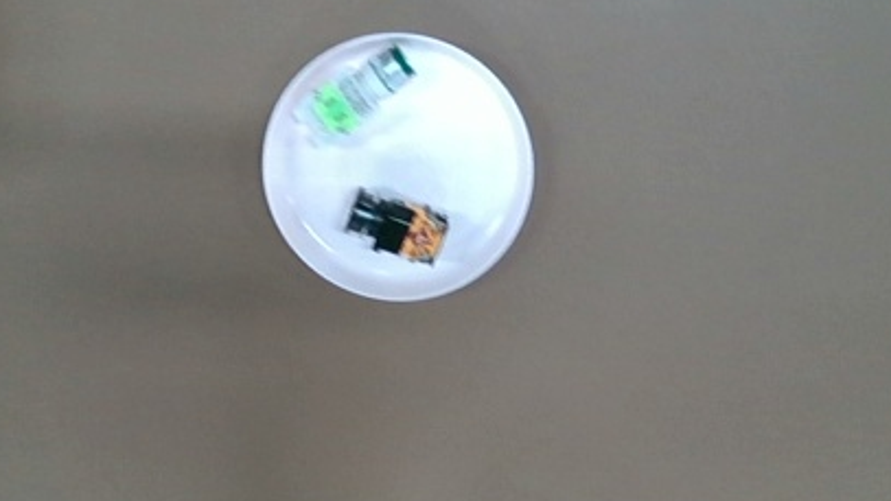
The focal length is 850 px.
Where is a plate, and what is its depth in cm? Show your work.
Pixel: (445, 143)
Edges: (263, 167), (533, 167)
Size in pixels = 533 - 263 = 270 px
Physical size ≈ 18.6 cm
Distance from the camera = focal length · physical size / size in pixels = 850 · 18.6 / 270 = 58.6 cm
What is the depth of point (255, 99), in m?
0.59
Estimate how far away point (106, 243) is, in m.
0.63
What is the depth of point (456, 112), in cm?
57.9
